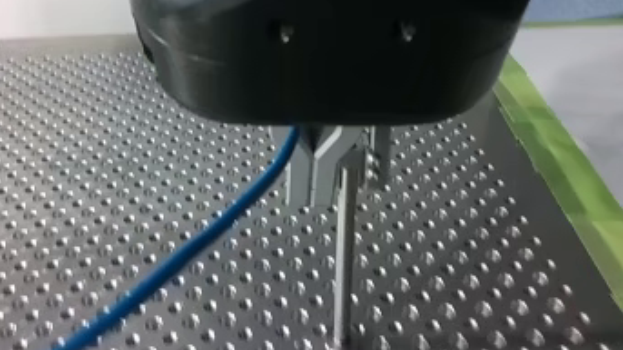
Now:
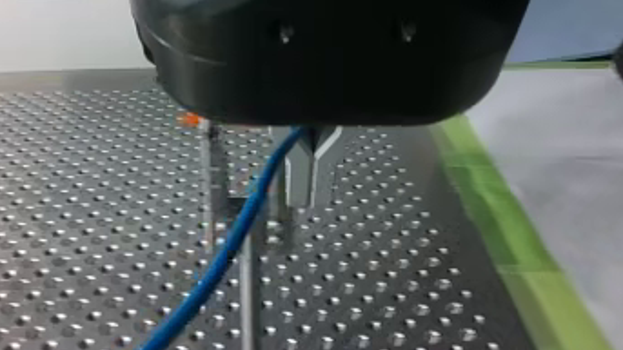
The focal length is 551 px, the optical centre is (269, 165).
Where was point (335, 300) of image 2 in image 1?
[408, 246]
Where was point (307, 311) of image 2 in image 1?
[382, 256]
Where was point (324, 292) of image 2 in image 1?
[396, 239]
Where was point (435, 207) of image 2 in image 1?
[500, 160]
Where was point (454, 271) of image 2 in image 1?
[524, 220]
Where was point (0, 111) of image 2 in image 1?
[70, 73]
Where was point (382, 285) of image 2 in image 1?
[453, 233]
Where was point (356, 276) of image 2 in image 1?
[427, 224]
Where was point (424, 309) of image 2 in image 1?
[496, 254]
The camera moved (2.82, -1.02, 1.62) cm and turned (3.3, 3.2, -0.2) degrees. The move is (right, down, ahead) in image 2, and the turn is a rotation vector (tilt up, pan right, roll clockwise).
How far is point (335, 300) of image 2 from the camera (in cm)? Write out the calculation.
Match in image 1: (408, 246)
Lens distortion: small
Without the rotation = (408, 246) rotated by (-3.3, -3.2, 0.2) degrees = (377, 278)
Disparity in x = 377 - 335 = 42 px
Pixels from centre = 377 - 269 = 108 px
Depth = (focal length * move right - pixels from centre * move ahead) / disparity = (551 * 2.82 - 108 * 1.62) / 42 = (1553.82 - 174.96) / 42 = 1378.86 / 42 = 32.8 cm
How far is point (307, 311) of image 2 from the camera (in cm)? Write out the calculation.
Match in image 1: (382, 256)
Lens distortion: small
Without the rotation = (382, 256) rotated by (-3.3, -3.2, 0.2) degrees = (351, 288)
Disparity in x = 351 - 307 = 44 px
Pixels from centre = 351 - 269 = 82 px
Depth = (focal length * move right - pixels from centre * move ahead) / disparity = (551 * 2.82 - 82 * 1.62) / 44 = (1553.82 - 132.84) / 44 = 1420.98 / 44 = 32.3 cm
